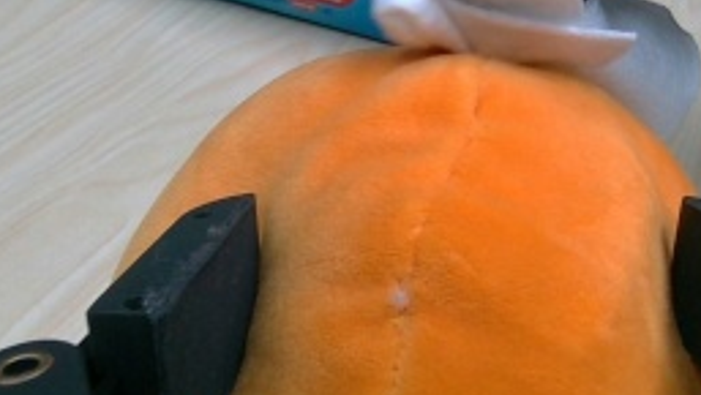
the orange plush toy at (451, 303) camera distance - 3 inches
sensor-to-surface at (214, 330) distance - 3 inches
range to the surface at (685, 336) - 3 inches
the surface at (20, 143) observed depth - 9 inches
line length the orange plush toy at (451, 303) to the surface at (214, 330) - 1 inch
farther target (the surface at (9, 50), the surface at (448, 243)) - the surface at (9, 50)
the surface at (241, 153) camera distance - 4 inches
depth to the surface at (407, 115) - 4 inches
